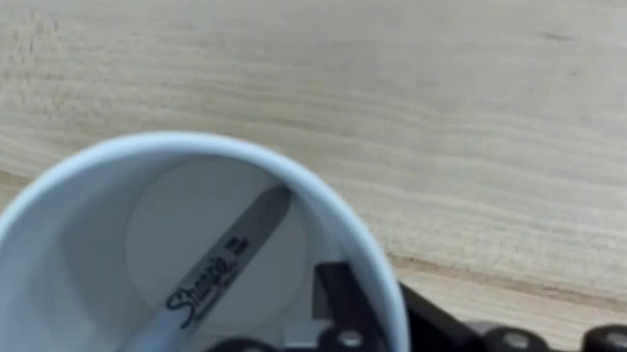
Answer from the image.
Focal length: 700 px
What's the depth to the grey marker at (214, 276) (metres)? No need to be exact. 0.18 metres
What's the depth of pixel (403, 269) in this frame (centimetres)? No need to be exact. 26 centimetres
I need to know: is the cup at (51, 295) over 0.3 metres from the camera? no
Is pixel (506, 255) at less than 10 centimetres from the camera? no
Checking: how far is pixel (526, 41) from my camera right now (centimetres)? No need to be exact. 25 centimetres
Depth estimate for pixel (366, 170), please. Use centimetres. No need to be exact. 25 centimetres
